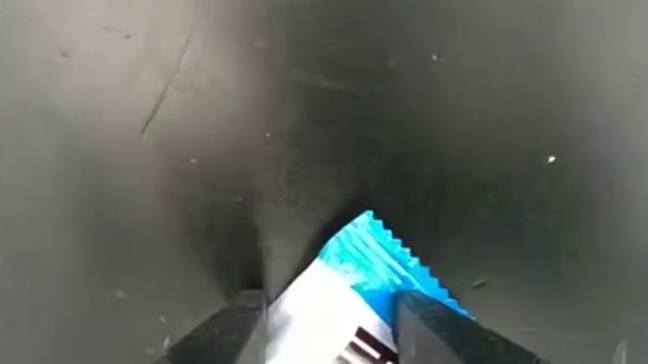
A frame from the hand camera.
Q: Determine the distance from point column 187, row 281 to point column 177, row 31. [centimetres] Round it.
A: 5 centimetres
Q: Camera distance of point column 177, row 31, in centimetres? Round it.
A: 9 centimetres
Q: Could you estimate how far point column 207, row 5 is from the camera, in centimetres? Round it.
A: 9 centimetres
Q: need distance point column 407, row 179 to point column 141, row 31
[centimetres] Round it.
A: 5 centimetres
